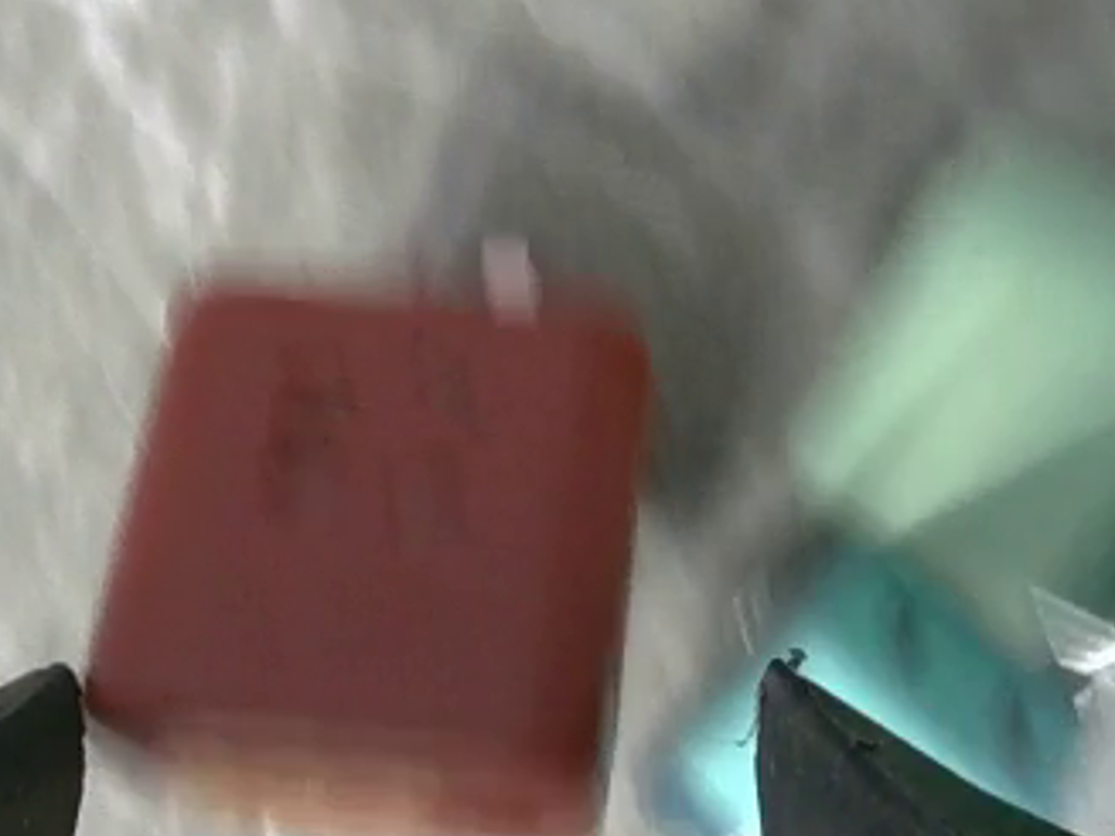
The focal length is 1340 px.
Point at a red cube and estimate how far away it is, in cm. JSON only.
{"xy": [369, 581], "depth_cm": 14.1}
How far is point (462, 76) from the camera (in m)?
0.178
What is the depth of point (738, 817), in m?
0.182
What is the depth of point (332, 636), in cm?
13.9
